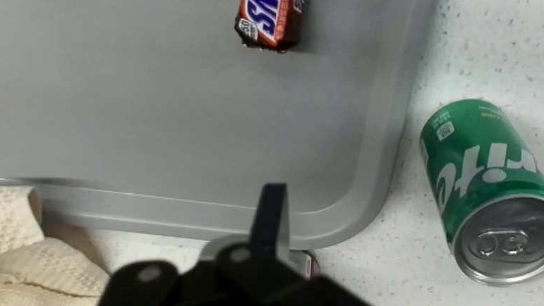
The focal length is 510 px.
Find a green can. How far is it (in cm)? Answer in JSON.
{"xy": [499, 202], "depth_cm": 22.8}
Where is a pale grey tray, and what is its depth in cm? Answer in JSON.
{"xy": [69, 79], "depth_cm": 30.7}
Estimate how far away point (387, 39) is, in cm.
29.3
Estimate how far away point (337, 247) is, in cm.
37.2
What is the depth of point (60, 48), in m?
0.298
